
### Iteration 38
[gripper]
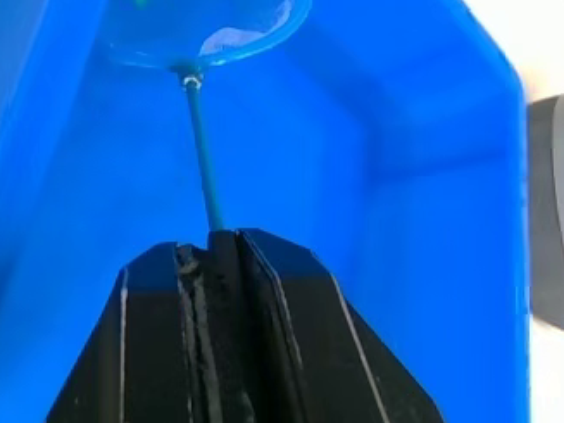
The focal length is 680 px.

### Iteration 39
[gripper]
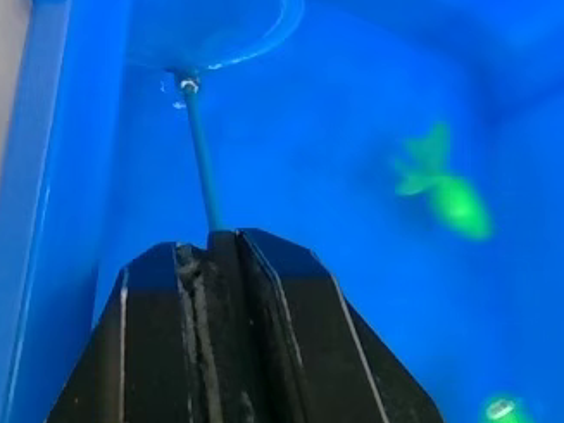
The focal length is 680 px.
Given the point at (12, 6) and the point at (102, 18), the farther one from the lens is the point at (12, 6).
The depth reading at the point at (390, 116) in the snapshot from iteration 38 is 0.304 meters.
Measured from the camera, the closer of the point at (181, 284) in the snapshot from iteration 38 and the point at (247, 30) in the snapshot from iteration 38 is the point at (181, 284) in the snapshot from iteration 38.
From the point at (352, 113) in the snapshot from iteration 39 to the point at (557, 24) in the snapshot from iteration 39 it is 0.088 meters.
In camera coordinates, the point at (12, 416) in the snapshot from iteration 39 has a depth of 0.082 meters.
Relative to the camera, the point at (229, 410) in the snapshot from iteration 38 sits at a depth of 0.064 meters.
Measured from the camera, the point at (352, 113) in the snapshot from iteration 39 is 0.229 meters away.
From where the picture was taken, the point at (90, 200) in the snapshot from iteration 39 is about 0.101 meters away.
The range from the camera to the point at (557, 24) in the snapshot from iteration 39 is 0.258 meters.
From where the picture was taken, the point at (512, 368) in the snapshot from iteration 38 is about 0.237 meters away.
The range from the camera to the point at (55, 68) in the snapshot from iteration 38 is 0.108 meters.
